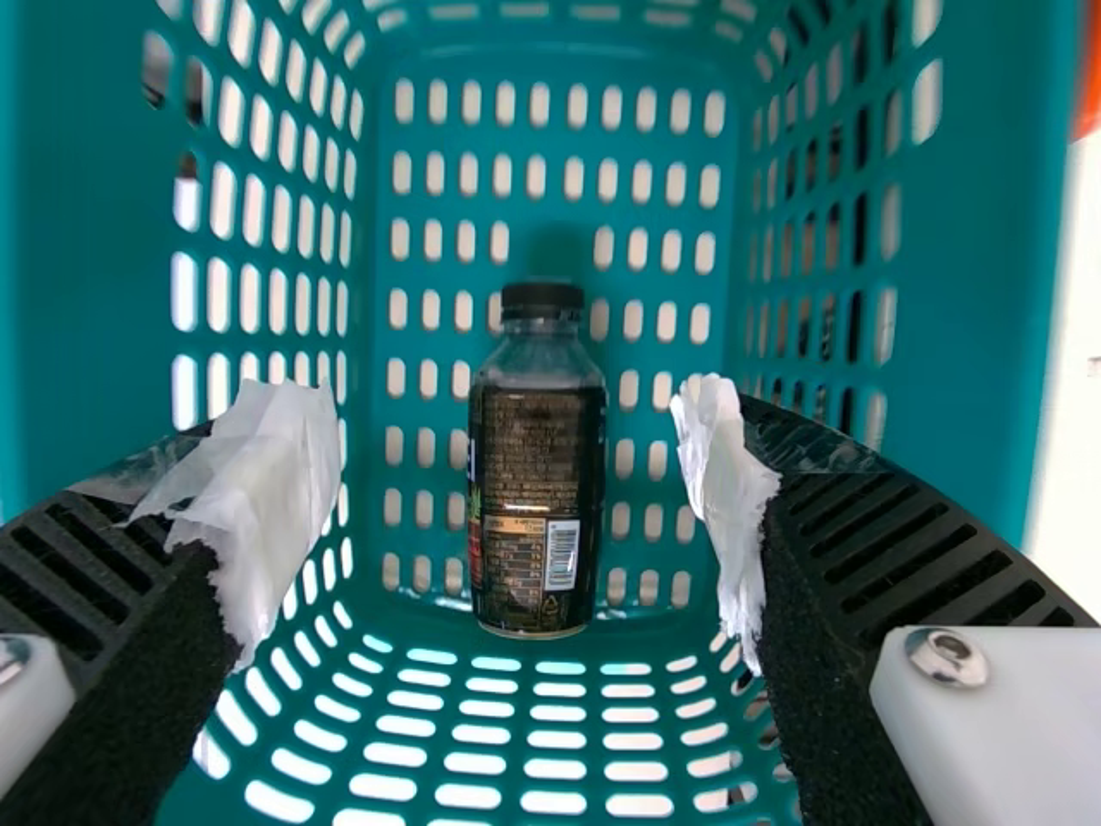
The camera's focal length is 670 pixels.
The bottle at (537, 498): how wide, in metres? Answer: 0.061 m
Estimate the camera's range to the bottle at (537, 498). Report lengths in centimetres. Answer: 30.0 cm
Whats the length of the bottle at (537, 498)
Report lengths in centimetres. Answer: 16.3 cm
